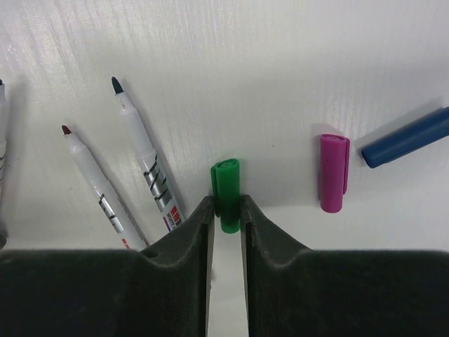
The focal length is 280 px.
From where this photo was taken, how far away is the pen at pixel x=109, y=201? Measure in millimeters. 142 millimeters
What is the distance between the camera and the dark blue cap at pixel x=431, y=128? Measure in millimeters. 119 millimeters
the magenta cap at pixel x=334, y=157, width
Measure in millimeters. 14 millimeters
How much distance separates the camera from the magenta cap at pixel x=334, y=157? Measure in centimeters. 12.5 centimeters
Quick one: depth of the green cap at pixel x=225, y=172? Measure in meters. 0.129 meters
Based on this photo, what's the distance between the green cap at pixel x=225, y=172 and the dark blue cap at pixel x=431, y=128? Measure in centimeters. 9.3 centimeters
